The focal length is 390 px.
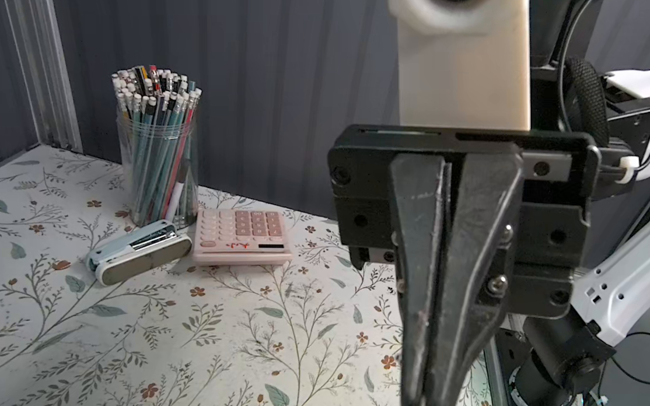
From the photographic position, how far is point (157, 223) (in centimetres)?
57.9

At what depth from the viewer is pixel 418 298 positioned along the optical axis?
0.100 metres

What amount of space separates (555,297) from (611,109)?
14.2cm

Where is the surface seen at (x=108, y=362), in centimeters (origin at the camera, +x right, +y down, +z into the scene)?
(-20.8, 15.2, 44.2)

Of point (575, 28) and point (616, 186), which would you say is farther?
point (616, 186)

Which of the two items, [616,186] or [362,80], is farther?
[362,80]

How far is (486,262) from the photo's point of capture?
105 millimetres

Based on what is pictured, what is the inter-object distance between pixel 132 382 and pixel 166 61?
44.6 cm

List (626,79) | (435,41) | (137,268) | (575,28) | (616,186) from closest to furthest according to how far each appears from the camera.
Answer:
(435,41) → (575,28) → (616,186) → (626,79) → (137,268)

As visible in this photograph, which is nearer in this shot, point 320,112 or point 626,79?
point 626,79

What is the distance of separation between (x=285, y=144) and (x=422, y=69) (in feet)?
1.888

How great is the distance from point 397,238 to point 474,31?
0.060 meters

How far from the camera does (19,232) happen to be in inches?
22.53

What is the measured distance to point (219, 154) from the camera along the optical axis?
740mm

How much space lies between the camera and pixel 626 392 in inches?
18.38

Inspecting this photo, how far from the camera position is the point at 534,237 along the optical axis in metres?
0.142

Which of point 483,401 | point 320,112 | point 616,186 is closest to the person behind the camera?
point 616,186

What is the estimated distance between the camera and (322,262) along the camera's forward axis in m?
0.602

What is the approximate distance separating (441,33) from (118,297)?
1.633 ft

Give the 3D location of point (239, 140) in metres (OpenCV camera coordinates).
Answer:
(-0.132, -0.094, 0.718)

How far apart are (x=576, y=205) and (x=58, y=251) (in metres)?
0.586

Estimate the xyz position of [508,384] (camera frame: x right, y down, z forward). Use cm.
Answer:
(23.1, 21.5, 44.6)

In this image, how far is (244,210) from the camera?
2.139 ft
